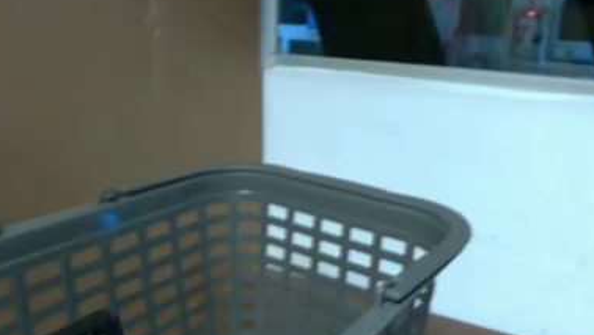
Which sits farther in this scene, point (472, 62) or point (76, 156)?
point (472, 62)

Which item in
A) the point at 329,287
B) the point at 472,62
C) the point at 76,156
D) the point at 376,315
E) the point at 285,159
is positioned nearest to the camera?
the point at 376,315

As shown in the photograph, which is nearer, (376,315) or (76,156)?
(376,315)

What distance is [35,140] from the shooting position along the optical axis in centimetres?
55.8

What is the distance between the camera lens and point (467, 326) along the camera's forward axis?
750mm

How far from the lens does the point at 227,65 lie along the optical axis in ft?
2.511

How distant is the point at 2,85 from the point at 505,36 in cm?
58.8

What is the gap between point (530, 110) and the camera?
646 mm

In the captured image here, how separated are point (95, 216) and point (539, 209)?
54.5cm

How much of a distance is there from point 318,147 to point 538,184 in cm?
34.2

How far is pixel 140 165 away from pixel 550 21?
562 millimetres

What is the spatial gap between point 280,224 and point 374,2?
0.388 metres

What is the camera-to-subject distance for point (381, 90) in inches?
29.68

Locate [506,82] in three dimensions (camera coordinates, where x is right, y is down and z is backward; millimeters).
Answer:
(285, -115, -660)

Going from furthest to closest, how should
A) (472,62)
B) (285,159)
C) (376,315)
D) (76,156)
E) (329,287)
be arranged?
(285,159)
(472,62)
(76,156)
(329,287)
(376,315)

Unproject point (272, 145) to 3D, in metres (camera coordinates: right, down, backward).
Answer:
(-0.037, -0.037, -0.872)

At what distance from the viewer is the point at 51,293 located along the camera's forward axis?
0.440m

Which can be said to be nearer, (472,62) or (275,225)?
(275,225)

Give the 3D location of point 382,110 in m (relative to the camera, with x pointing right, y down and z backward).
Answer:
(0.131, -0.085, -0.759)

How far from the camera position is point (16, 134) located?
54.1 cm

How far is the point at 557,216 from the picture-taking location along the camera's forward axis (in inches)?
25.84

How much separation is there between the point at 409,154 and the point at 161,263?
394 millimetres

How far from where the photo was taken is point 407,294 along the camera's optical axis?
319mm
